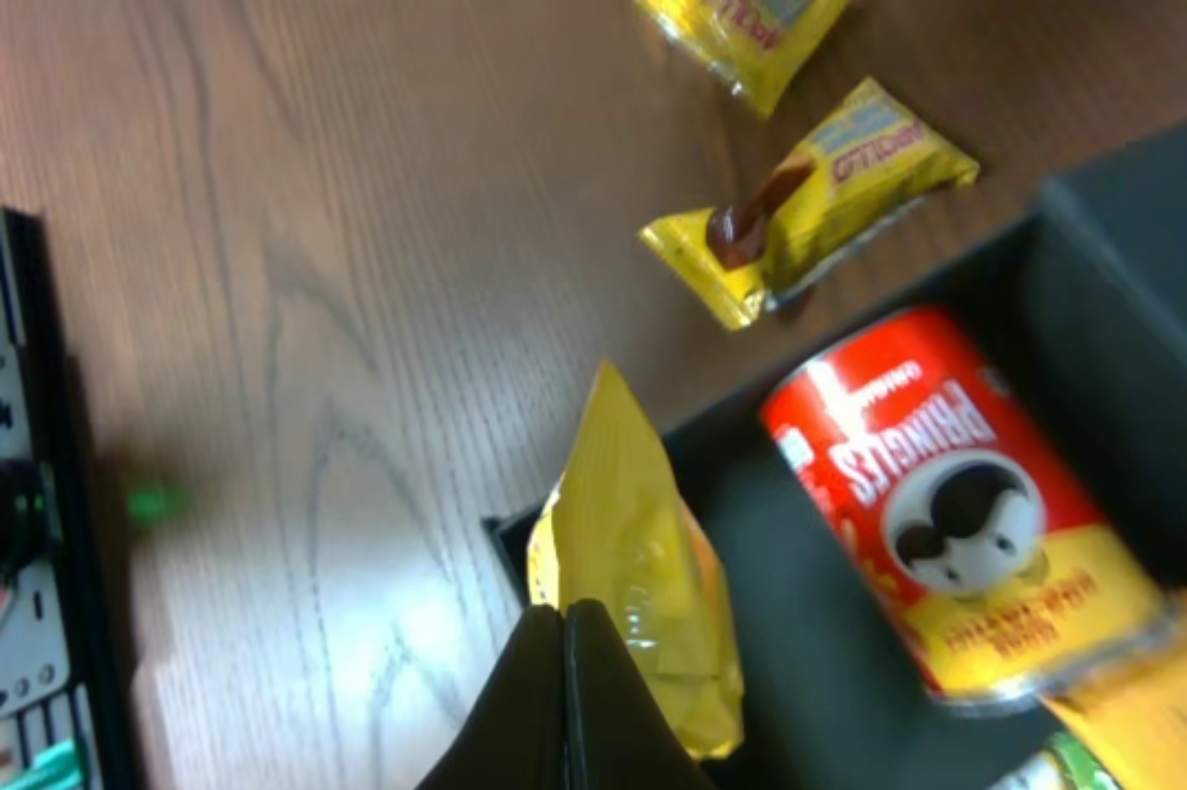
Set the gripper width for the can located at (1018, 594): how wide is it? 2in
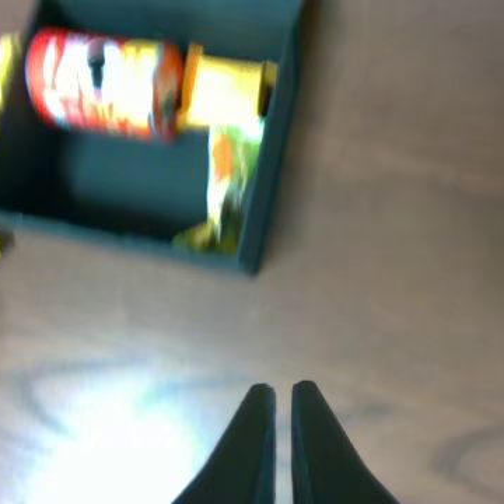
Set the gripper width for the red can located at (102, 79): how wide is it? 3in
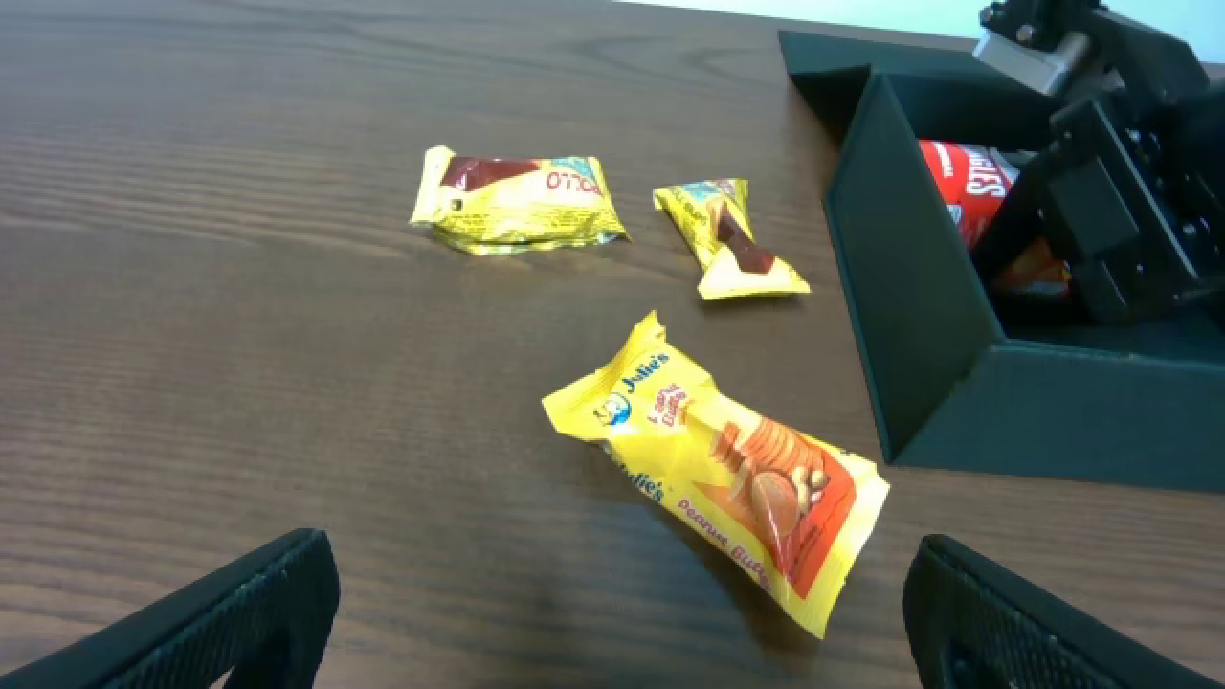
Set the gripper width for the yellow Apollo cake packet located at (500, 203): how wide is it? 2in
